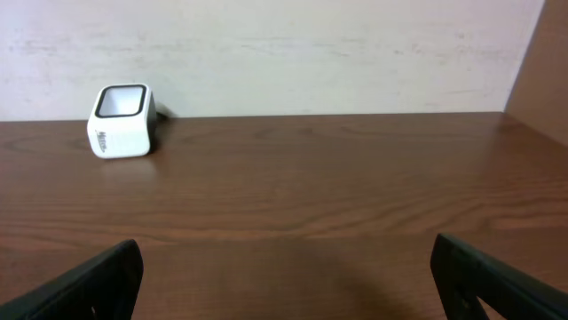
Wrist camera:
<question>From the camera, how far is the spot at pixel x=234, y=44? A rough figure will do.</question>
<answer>I'd say 53 cm.</answer>
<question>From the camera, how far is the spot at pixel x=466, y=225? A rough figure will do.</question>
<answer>I'd say 33 cm.</answer>
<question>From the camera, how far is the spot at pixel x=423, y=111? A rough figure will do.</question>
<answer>I'd say 62 cm.</answer>
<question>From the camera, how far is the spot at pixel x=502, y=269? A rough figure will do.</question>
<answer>I'd say 7 cm.</answer>
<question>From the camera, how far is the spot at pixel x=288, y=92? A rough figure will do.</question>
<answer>I'd say 58 cm.</answer>
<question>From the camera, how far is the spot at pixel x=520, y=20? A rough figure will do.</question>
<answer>I'd say 53 cm.</answer>
